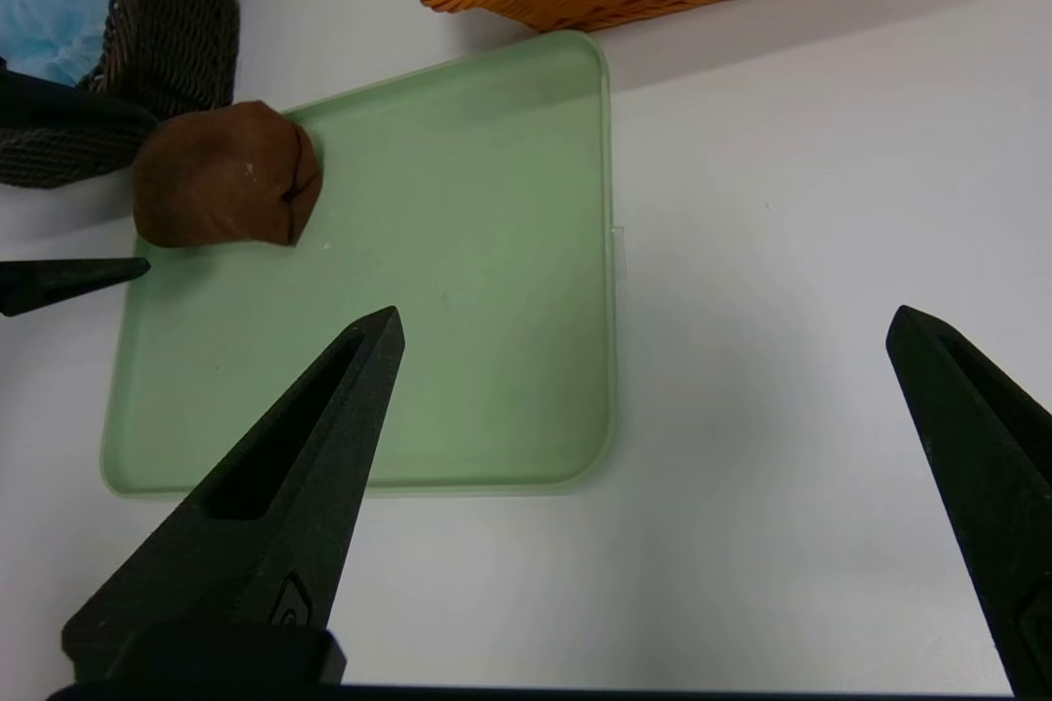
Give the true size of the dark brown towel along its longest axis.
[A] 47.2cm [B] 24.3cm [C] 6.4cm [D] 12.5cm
D
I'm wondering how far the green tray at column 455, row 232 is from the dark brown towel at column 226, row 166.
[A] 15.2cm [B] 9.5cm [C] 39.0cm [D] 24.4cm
A
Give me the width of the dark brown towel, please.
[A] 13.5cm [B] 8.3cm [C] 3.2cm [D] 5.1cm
B
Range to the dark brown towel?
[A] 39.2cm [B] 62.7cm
A
